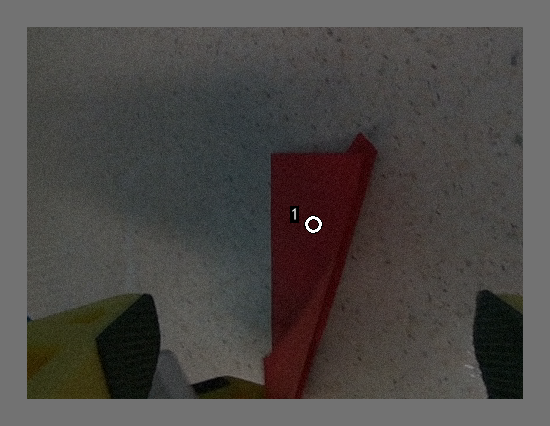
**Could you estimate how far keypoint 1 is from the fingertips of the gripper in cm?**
About 15.8 cm.

